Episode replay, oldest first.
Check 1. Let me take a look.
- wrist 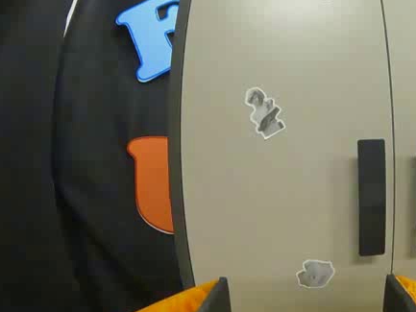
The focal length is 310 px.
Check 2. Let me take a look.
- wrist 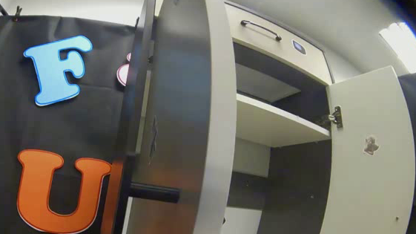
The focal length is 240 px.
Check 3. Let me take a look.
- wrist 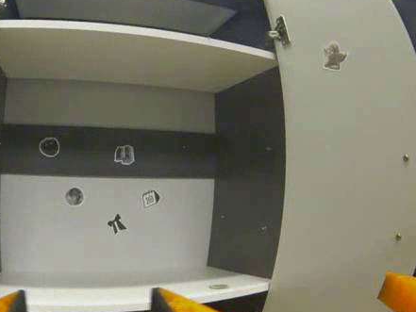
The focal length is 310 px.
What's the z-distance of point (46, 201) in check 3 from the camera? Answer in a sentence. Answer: The camera sees point (46, 201) in check 3 at a depth of 535 millimetres.
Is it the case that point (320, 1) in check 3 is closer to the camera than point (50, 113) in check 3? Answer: yes
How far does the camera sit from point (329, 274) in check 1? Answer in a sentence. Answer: Point (329, 274) in check 1 sits 309 millimetres from the camera.
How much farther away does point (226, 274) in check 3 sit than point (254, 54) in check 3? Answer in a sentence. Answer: Point (226, 274) in check 3 sits deeper in the scene than point (254, 54) in check 3, by 107 millimetres.
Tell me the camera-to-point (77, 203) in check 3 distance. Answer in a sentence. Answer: The camera sees point (77, 203) in check 3 at a depth of 565 millimetres.
